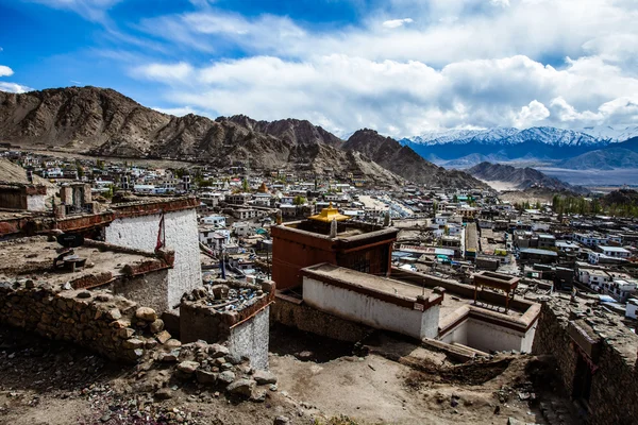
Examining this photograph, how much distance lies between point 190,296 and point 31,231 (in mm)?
5769

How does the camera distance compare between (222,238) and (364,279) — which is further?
(222,238)

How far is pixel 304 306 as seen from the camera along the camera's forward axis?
12.5 m

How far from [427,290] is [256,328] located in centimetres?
595

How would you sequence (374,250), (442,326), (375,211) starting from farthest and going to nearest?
(375,211) → (374,250) → (442,326)

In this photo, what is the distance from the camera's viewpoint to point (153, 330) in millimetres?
5902

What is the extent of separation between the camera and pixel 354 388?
27.1 feet

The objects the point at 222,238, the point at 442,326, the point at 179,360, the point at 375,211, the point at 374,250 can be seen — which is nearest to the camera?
the point at 179,360

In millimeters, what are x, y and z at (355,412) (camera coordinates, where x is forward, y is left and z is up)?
(6934, -624, -3412)

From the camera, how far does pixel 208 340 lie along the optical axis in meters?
6.62

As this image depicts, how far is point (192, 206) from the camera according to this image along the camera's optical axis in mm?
13812

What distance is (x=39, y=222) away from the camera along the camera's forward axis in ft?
33.4

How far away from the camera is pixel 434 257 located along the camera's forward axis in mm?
51312

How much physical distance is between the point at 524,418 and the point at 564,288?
45.7 m

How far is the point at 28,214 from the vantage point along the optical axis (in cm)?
1293

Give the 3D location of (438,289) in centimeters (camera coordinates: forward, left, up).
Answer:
(1095, -321, -207)

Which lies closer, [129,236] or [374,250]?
[129,236]

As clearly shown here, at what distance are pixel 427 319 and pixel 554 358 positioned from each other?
10.8 feet

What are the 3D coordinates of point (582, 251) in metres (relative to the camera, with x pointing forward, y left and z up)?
(60.66, -39.19, -5.78)

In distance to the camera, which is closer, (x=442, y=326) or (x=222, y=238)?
(x=442, y=326)

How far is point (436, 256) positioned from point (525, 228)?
35.5 meters

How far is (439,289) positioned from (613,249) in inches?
2478

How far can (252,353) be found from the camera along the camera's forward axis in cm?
724
